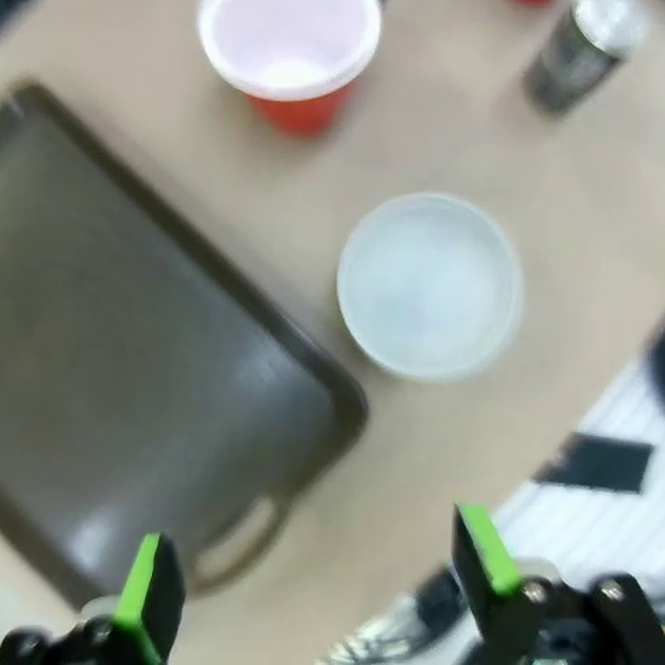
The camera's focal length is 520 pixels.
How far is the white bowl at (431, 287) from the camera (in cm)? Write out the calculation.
True span ≈ 13.5 cm
Edge pixels: (430, 193), (430, 380)
Span in pixels = 380 - 193 = 187 px
Distance from the camera = focal length * true span / span in pixels = 520 * 13.5 / 187 = 37.5 cm
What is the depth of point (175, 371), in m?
0.347
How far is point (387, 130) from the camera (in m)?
0.357
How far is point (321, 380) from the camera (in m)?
0.354
